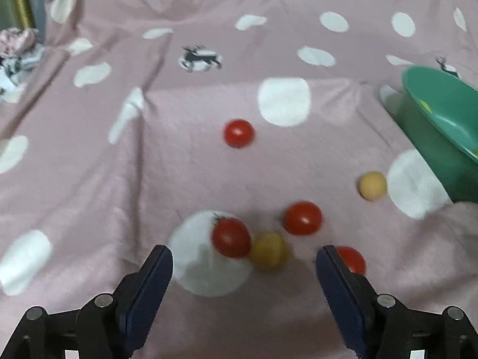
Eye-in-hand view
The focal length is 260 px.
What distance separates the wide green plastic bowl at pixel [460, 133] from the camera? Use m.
Roughly 0.290 metres from the viewpoint.
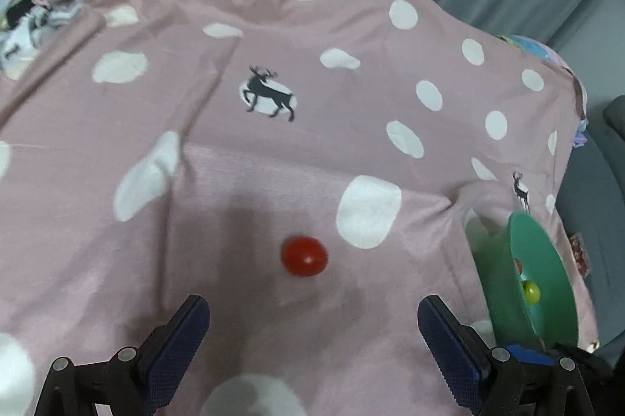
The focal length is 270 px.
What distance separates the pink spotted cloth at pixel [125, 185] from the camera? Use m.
Roughly 0.164 metres from the viewpoint.
